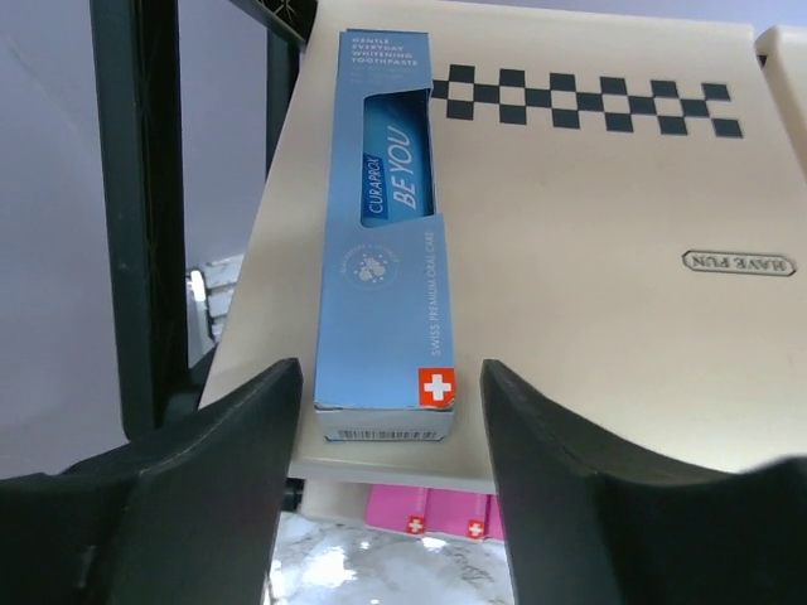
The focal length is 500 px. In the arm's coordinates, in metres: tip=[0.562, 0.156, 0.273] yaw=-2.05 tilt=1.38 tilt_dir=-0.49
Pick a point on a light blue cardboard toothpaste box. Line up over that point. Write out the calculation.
Light blue cardboard toothpaste box: pixel (385, 387)
Spot straight below the gripper: (385, 370)
Gap right in the image ≈ 0.001 m
Gap up in the image ≈ -0.012 m
Image right, in the arm's axes = (cos(yaw), sin(yaw)) = (cos(-2.05), sin(-2.05)) = (-0.461, -0.887)
Image up, in the arm's axes = (-sin(yaw), cos(yaw)) = (0.887, -0.461)
Move = gap right · image right + gap up · image up = 0.001 · (-0.461, -0.887) + (-0.012) · (0.887, -0.461) = (-0.011, 0.005) m
New position = tip + move = (0.562, 0.156) + (-0.011, 0.005) = (0.551, 0.161) m
Distance to move = √((-0.011)² + 0.005²) = 0.012 m
Already lined up (within 0.02 m)? 0.012 < 0.02, so yes
